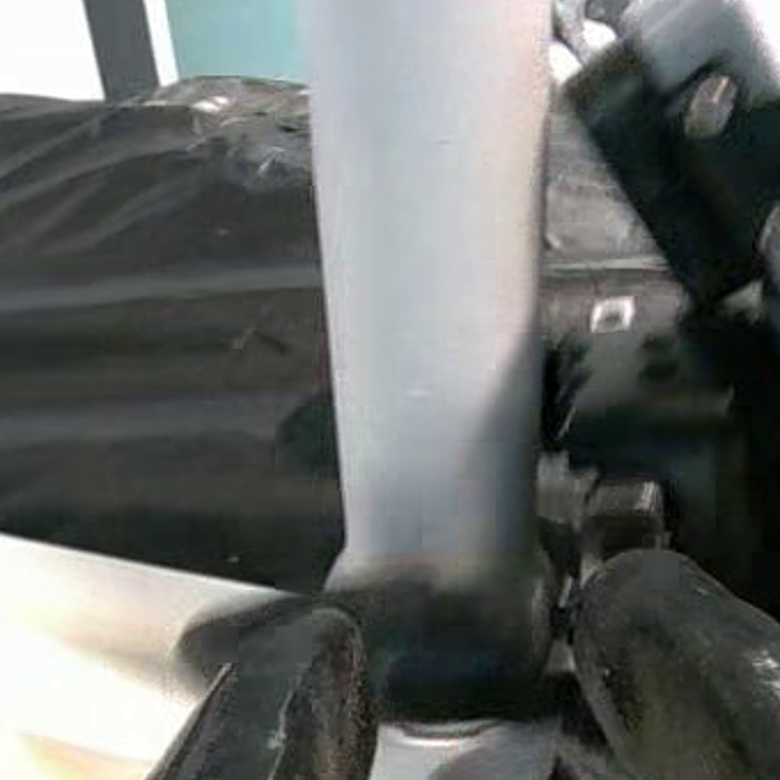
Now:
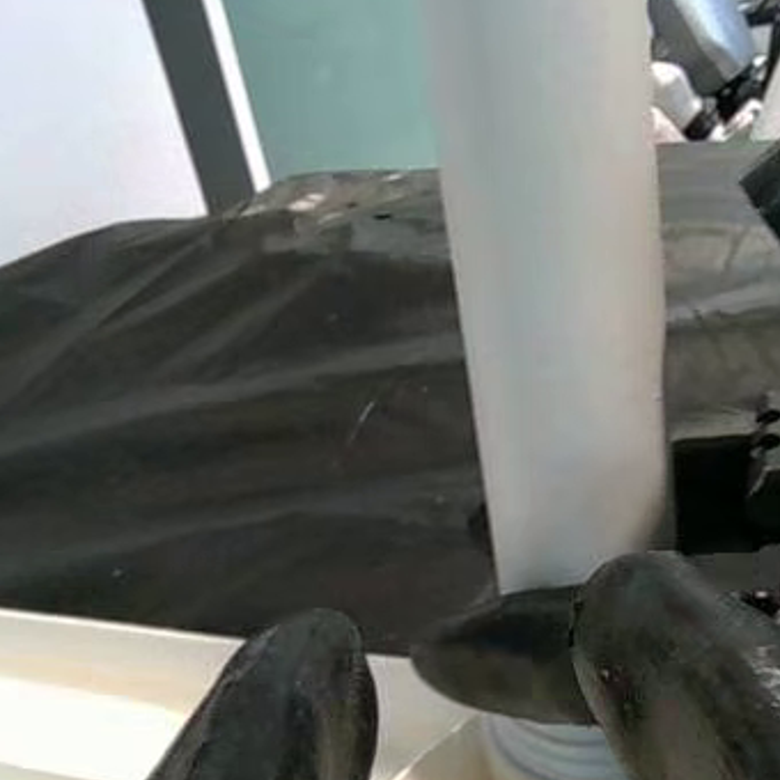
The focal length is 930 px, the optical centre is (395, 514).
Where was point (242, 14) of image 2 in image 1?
out of view
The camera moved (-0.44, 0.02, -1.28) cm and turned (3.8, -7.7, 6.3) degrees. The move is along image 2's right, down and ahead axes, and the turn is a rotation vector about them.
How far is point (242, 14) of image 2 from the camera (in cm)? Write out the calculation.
Match in image 1: out of view, so can't triangulate
Depth ≈ 79.2 cm
